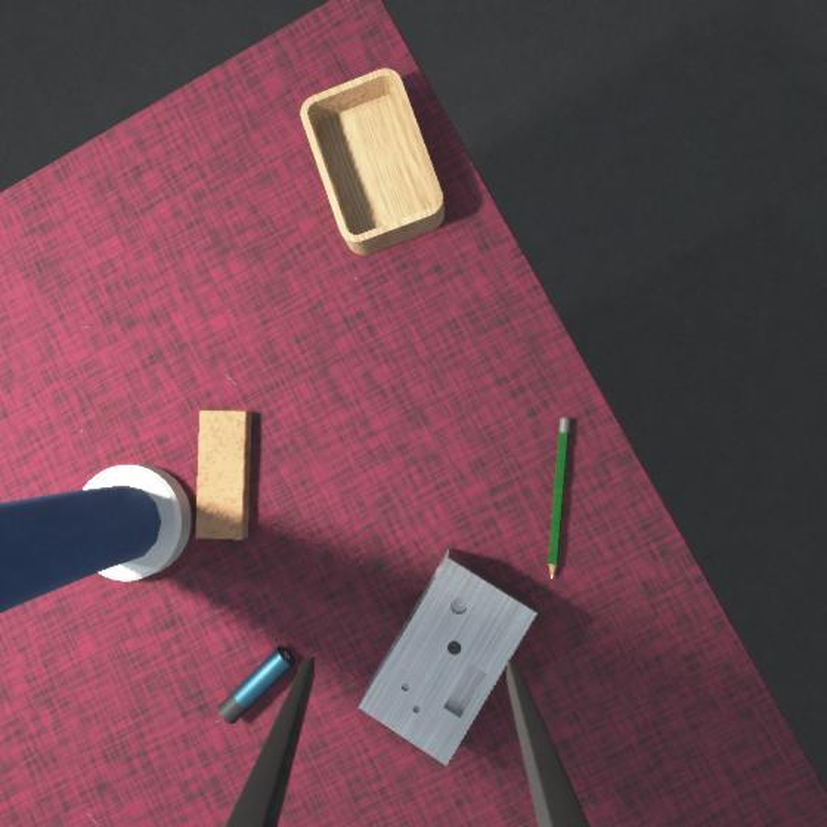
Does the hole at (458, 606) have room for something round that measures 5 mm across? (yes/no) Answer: yes
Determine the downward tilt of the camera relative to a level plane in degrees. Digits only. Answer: 84
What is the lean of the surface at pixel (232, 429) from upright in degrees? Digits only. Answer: 90
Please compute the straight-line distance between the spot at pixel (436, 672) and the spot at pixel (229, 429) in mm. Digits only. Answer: 237
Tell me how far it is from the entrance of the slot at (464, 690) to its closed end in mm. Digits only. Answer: 8
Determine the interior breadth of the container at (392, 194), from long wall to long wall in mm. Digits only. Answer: 71
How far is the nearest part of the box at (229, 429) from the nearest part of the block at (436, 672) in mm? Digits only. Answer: 140
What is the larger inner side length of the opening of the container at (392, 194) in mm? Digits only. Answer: 110
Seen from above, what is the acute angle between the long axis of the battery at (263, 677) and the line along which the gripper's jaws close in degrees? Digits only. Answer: 45
